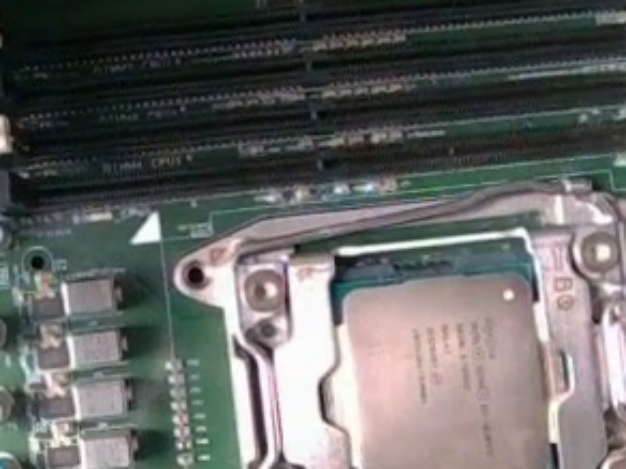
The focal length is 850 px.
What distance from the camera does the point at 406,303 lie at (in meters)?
0.171

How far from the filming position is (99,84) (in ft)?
0.566

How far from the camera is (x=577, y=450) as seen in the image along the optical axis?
0.573 feet

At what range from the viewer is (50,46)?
0.562 feet

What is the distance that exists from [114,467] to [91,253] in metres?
0.044

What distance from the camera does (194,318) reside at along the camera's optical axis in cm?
17.3

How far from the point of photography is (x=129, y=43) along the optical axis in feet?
0.572

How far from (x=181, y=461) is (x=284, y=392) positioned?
2.6cm

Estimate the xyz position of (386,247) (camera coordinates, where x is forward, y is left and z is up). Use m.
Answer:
(0.174, -0.015, -0.003)

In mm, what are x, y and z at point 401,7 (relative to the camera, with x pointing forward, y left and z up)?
(183, -18, 48)

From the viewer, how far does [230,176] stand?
175mm

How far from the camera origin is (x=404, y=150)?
0.593 feet

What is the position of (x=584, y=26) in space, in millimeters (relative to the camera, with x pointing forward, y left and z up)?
(187, -57, 44)

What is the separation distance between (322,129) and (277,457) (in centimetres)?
6.8

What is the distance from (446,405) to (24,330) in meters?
0.087

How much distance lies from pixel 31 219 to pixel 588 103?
119 millimetres

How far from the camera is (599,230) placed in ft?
0.594

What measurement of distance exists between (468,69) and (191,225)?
0.067m
